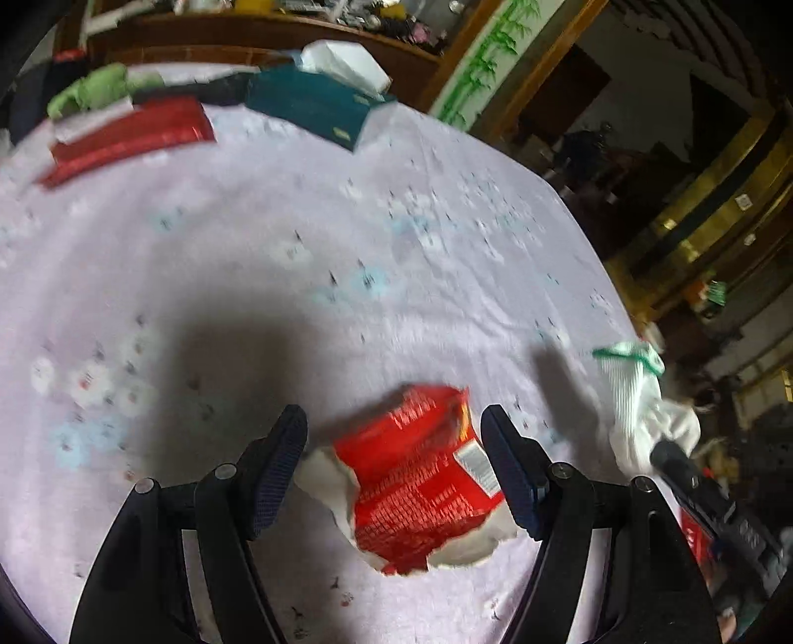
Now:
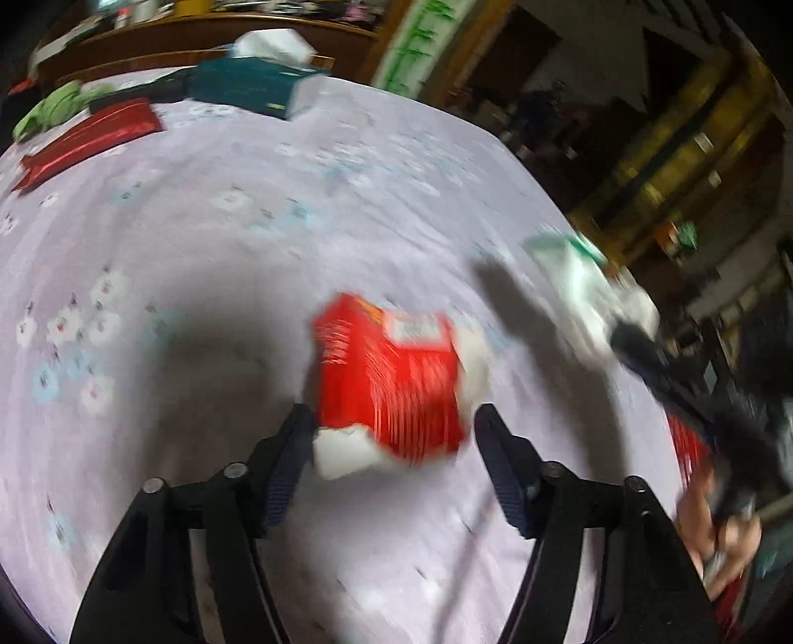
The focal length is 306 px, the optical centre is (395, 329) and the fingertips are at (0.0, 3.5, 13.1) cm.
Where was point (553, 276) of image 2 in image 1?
[614, 387]
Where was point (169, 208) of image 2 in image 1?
[219, 254]
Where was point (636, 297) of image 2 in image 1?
[687, 421]
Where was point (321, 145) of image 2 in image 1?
[390, 189]
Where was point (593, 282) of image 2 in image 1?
[650, 400]
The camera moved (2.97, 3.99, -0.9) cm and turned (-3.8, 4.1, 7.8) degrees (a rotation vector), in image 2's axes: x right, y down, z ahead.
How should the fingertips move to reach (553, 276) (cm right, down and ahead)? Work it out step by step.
Match in image 1: (614, 387)
Lens distortion: too large to triangulate
Estimated depth: about 16.3 cm
Right of the camera: about 9.5 cm
Down from the camera: about -3.2 cm
Offset = (right, down, depth) - fingertips = (9.5, -3.2, 16.3) - (0.0, 3.5, 13.1) = (9.5, -6.7, 3.2) cm
If I closed now, would that point be between the fingertips? no
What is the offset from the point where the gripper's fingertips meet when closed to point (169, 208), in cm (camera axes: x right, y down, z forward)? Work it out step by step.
Match in image 1: (219, 254)
Lens distortion: too large to triangulate
Estimated depth: about 14.7 cm
Right of the camera: about -14.7 cm
Down from the camera: about -7.9 cm
Offset = (right, down, depth) - fingertips = (-14.7, -7.9, 14.7) - (0.0, 3.5, 13.1) = (-14.7, -11.4, 1.6) cm
If I closed now, would that point be between the fingertips? no
